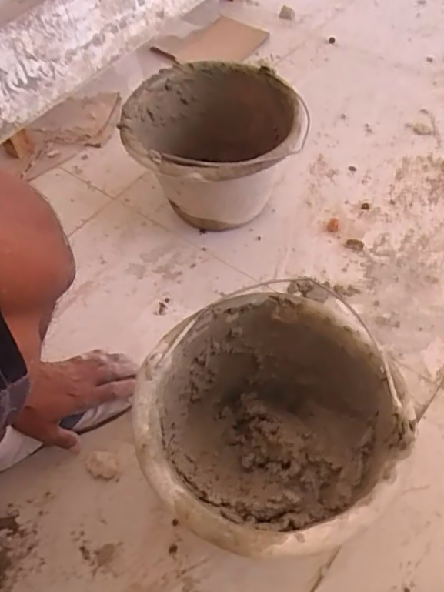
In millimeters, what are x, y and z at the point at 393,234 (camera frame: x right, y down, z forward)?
(271, -96, 786)

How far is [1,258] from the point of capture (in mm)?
260

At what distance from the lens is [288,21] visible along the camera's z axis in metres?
1.17

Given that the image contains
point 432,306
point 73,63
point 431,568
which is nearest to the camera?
point 431,568

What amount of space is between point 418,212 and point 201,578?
2.046 ft

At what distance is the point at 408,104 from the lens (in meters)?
0.96

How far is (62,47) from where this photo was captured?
90.6 cm

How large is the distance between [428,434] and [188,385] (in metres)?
0.31

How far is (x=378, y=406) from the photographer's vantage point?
489 mm

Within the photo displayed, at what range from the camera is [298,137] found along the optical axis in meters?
0.69

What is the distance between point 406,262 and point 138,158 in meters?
0.42

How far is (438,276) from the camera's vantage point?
728mm

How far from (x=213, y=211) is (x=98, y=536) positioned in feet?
1.51

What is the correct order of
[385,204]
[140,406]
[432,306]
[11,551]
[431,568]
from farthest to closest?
[385,204] > [432,306] > [11,551] > [431,568] > [140,406]

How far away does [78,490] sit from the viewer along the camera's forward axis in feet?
1.97

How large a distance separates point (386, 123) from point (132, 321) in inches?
23.41

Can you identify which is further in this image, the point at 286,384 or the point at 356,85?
the point at 356,85

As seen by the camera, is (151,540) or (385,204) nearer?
(151,540)

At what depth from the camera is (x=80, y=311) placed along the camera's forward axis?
2.480 feet

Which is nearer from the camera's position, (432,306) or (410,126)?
(432,306)

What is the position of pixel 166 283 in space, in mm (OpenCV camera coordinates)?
(-84, -18, 782)

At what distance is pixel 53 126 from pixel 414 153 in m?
0.67

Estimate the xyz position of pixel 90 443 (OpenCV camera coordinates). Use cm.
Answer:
(-16.7, 18.9, 64.4)
